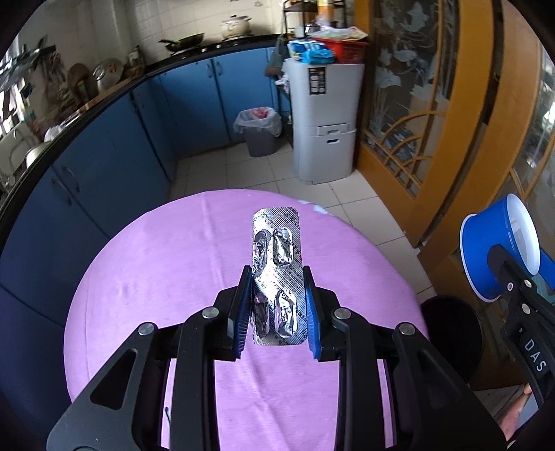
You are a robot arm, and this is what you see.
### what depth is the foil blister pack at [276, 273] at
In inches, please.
4.1 inches

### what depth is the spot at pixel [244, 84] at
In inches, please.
48.1 inches

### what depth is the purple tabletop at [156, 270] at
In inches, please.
10.4 inches

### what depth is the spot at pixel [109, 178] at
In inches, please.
25.0 inches

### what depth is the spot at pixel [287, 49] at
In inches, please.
40.1 inches

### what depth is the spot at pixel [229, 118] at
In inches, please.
55.0 inches

